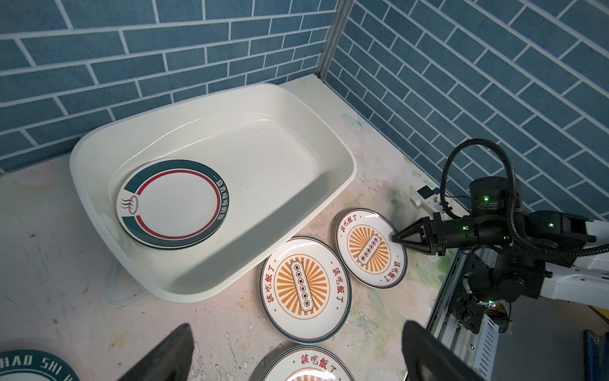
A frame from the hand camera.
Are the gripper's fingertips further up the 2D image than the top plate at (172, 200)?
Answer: No.
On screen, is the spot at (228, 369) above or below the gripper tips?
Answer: Below.
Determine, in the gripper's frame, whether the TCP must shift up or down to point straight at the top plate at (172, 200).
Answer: Down.
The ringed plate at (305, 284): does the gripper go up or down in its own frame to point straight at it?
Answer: Down.
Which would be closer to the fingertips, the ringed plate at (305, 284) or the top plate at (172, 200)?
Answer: The ringed plate.
